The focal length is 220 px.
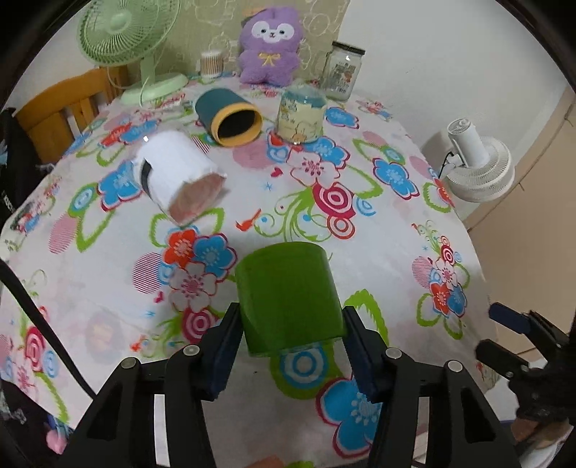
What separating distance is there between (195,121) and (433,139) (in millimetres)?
802

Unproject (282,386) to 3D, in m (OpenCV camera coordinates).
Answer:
(-0.006, 0.100, 0.141)

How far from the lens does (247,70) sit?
362 millimetres

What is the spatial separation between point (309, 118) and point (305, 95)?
0.04m

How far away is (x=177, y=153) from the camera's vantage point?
0.15 meters

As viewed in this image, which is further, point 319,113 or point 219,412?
point 319,113

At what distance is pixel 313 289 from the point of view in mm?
94

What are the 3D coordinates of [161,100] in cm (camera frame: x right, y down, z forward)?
(-26.6, -30.9, 31.9)

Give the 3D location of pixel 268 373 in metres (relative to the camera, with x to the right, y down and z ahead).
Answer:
(-0.016, 0.090, 0.144)

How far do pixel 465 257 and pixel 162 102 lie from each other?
23.42 inches

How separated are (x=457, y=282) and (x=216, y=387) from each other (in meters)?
0.28

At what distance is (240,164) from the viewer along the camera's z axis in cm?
24.4

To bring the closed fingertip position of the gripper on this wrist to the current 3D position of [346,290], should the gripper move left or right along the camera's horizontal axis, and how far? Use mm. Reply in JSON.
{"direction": "right", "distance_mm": 50}

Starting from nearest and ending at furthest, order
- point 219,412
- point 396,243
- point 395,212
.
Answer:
point 219,412
point 396,243
point 395,212

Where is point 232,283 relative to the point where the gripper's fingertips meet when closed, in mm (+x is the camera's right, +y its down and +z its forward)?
(-47, -8, 44)

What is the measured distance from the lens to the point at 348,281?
19.3 centimetres

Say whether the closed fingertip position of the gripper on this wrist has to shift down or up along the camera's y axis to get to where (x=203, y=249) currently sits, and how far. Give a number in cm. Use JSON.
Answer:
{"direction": "up", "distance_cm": 3.6}

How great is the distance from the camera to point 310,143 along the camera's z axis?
0.951 ft

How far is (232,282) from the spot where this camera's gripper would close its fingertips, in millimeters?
65

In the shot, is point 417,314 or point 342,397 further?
point 417,314

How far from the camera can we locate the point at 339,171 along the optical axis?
0.27 m

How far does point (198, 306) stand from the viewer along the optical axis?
0.524 ft

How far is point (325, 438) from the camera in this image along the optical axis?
12.2cm

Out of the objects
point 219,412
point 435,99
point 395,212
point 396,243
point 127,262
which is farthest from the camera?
point 435,99

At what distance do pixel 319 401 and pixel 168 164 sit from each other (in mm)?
215

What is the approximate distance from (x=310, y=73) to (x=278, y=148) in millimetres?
395

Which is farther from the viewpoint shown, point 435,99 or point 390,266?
point 435,99
